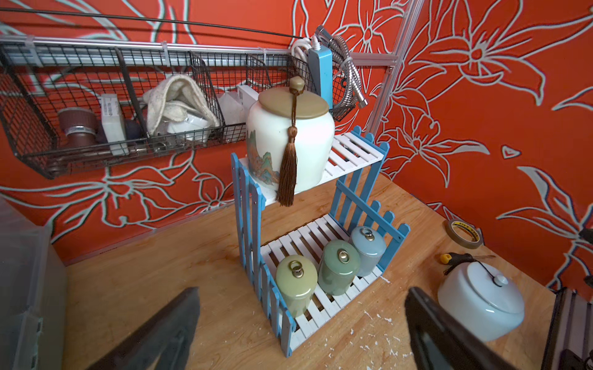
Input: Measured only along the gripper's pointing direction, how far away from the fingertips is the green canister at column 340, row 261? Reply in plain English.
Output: The green canister at column 340, row 261 lies ahead of the gripper tips, along the gripper axis, by 0.239m.
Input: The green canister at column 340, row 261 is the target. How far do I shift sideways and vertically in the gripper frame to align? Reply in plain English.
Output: In the tool frame, pointing the fingers straight at the green canister at column 340, row 261 calls for a shift of 0.082m right and 0.237m down.
